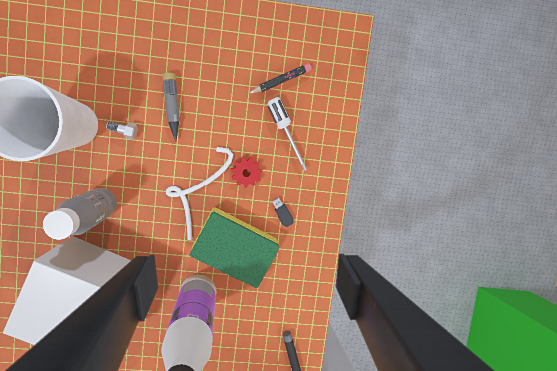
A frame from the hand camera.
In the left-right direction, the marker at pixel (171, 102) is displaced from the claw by 0.10 m left.
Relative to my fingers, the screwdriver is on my right.
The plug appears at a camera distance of 0.40 m.
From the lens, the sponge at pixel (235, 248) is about 0.38 m away.
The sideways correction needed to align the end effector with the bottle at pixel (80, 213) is 0.18 m left.
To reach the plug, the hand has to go right.
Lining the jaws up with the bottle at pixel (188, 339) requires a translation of 0.06 m left and 0.19 m down.
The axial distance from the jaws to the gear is 0.29 m.
